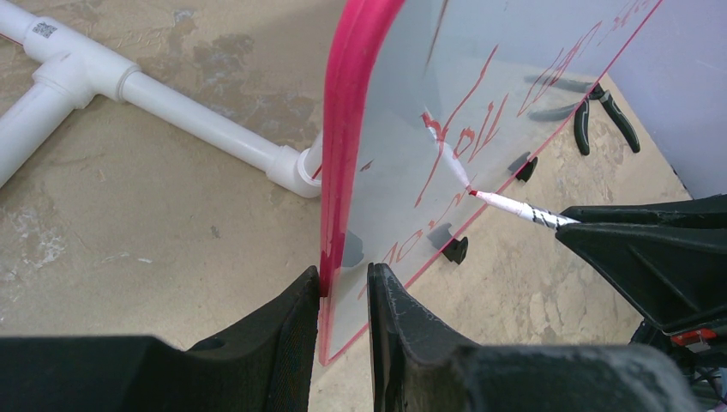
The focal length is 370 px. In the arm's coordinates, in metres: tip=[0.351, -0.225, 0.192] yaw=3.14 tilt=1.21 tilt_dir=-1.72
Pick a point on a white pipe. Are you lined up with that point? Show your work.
White pipe: pixel (41, 109)
Spot straight below the gripper: (349, 269)
Error right in the picture ≈ -0.179 m
Error up in the picture ≈ 0.122 m
Picture right, in the arm's axes = (cos(yaw), sin(yaw)) = (cos(3.14), sin(3.14)) = (-1.000, 0.002)
Picture up, in the arm's axes = (-sin(yaw), cos(yaw)) = (-0.002, -1.000)
Move = error right * picture right + error up * picture up = -0.179 * (-1.000, 0.002) + 0.122 * (-0.002, -1.000) = (0.179, -0.122) m
Goal = tip + move = (0.351, -0.225) + (0.179, -0.122) = (0.530, -0.347) m
Distance to move = sqrt(0.179^2 + (-0.122)^2) = 0.217 m
Lined up (within 0.02 m)? 0.217 >= 0.02, so no
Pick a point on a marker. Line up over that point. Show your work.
Marker: pixel (528, 212)
Spot straight below the gripper: (349, 269)
Error right in the picture ≈ 0.124 m
Error up in the picture ≈ 0.048 m
Picture right, in the arm's axes = (cos(yaw), sin(yaw)) = (cos(3.14), sin(3.14)) = (-1.000, 0.002)
Picture up, in the arm's axes = (-sin(yaw), cos(yaw)) = (-0.002, -1.000)
Move = error right * picture right + error up * picture up = 0.124 * (-1.000, 0.002) + 0.048 * (-0.002, -1.000) = (-0.124, -0.048) m
Goal = tip + move = (0.351, -0.225) + (-0.124, -0.048) = (0.227, -0.273) m
Distance to move = sqrt((-0.124)^2 + (-0.048)^2) = 0.133 m
Lined up to begin with (within 0.02 m)? 0.133 >= 0.02, so no
